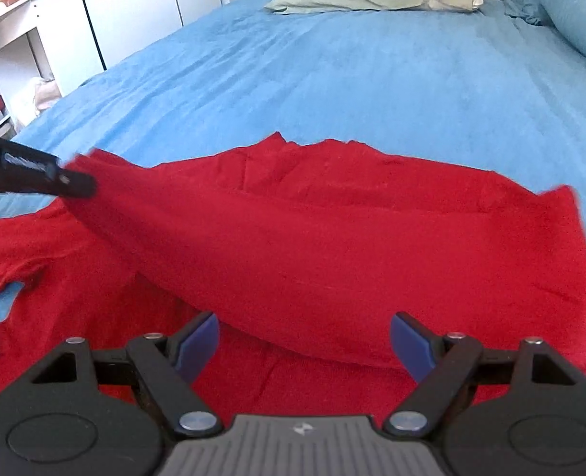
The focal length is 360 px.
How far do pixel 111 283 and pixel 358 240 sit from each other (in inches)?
7.80

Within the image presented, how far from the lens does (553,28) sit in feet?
2.209

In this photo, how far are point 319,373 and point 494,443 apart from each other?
0.490 ft

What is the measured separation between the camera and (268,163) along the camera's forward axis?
1.117 ft

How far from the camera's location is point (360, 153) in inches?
13.03

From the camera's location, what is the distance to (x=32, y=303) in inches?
10.28

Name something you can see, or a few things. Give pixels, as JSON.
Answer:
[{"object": "blue bed cover", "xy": [345, 63]}]

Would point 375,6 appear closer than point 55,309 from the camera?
No

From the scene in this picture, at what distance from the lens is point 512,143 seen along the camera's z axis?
0.356m

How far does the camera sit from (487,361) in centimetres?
7.9

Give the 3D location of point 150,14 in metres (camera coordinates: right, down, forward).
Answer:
(-0.546, -0.850, 1.080)

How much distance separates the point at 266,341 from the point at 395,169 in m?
0.189

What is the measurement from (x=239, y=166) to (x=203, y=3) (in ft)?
4.807

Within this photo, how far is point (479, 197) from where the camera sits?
265 mm

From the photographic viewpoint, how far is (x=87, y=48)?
0.826 meters

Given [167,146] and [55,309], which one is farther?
[167,146]

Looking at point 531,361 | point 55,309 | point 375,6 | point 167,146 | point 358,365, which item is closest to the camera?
point 531,361

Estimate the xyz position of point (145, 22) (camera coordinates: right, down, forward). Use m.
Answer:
(-0.555, -0.802, 1.063)
